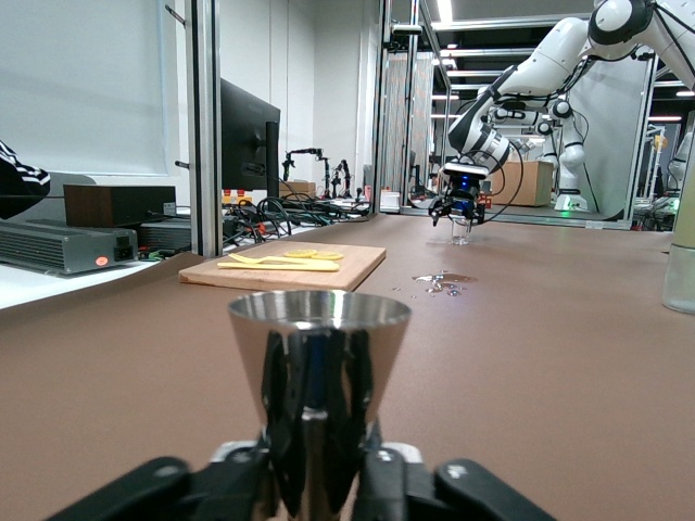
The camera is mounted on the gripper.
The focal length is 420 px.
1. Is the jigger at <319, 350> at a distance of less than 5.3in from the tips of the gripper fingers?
yep
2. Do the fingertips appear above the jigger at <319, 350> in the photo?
nope
